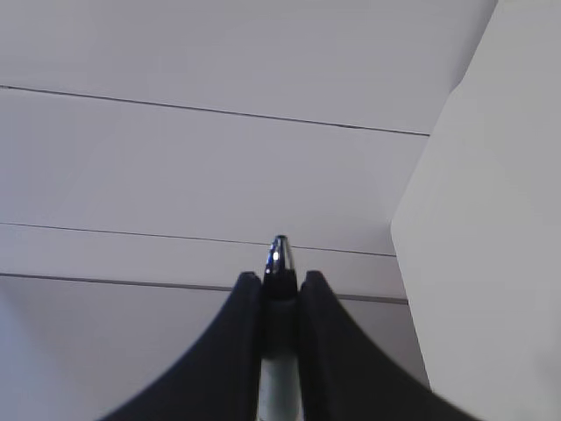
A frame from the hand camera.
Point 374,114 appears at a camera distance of 0.911 metres.
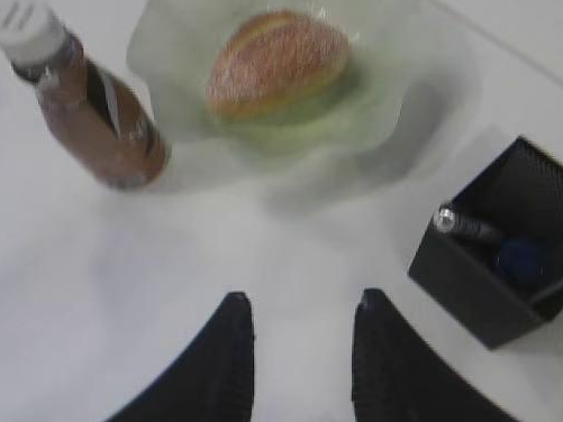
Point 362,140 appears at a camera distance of 0.376 metres.
